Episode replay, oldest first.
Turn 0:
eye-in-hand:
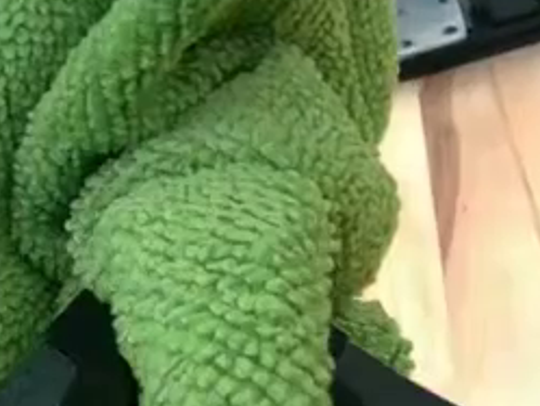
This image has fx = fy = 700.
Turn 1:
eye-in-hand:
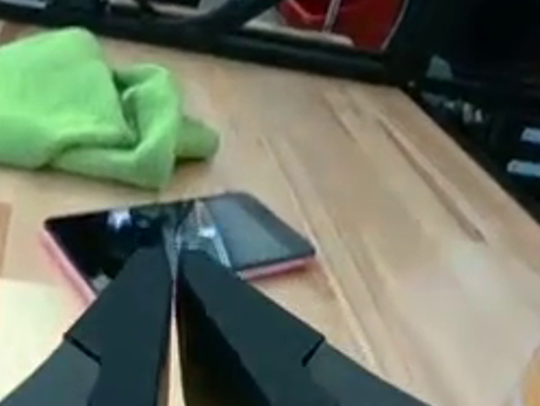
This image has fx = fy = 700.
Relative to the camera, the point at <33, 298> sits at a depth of 12.5 inches.
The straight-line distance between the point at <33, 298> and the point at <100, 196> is 4.3 inches.
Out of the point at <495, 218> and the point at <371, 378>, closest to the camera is the point at <371, 378>.
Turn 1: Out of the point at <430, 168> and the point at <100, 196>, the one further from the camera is the point at <430, 168>.
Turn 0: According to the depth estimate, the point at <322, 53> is 4.3 inches from the camera.
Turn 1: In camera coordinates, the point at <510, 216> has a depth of 22.0 inches.
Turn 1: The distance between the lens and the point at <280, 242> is 16.6 inches.
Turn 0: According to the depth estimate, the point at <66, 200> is 3.9 inches from the camera.
